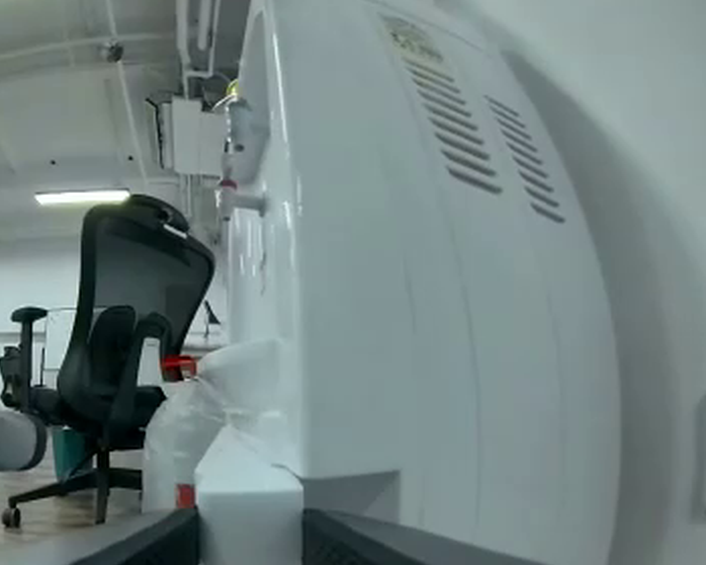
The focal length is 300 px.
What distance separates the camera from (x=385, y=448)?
0.346ft

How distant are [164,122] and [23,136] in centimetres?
194.6

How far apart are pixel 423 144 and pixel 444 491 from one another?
17.8cm

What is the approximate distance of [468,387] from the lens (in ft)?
0.444

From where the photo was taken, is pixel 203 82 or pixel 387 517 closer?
pixel 387 517

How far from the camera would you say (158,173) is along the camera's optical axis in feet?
10.524

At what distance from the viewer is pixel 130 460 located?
78.9 cm

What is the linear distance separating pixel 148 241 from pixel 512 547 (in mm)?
1016

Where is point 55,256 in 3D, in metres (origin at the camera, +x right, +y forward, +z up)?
(-4.360, 3.297, 0.691)

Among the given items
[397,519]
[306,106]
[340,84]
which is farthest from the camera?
[340,84]

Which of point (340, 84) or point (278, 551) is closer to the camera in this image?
point (278, 551)

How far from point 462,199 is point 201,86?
9.748 ft

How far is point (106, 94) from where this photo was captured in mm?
2349

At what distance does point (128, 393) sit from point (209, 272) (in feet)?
1.757

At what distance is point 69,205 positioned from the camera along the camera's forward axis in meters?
3.176

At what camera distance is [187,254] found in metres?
0.940

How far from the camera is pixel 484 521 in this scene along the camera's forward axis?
123 mm

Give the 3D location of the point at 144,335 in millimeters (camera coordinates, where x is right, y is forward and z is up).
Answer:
(-600, 743, -133)

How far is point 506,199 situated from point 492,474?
16.4 cm

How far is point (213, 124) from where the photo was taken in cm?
253.6

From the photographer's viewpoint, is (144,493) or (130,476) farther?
(130,476)

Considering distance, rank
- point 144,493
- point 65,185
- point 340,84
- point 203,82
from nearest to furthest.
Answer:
point 340,84, point 144,493, point 203,82, point 65,185

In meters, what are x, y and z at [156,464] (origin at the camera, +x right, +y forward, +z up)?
(-0.389, 0.460, -0.368)
